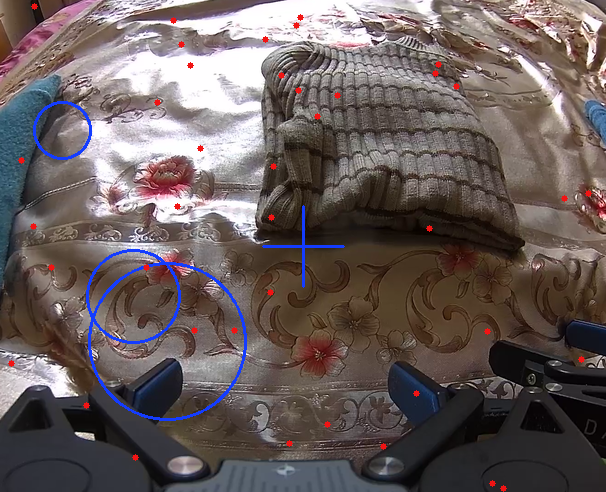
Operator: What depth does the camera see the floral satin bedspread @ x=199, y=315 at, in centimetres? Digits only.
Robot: 19.1
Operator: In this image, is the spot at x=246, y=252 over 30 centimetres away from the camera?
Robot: No.
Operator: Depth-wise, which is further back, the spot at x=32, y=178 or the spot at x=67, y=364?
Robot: spot at x=32, y=178
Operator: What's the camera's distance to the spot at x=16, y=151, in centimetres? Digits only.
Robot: 24.5
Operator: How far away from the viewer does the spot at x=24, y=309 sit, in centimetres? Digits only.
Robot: 19.1
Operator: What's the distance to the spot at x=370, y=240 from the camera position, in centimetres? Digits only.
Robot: 21.0
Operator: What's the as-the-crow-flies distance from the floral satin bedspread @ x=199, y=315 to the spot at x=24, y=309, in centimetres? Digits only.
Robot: 14.8
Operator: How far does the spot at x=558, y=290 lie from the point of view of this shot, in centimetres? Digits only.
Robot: 18.8
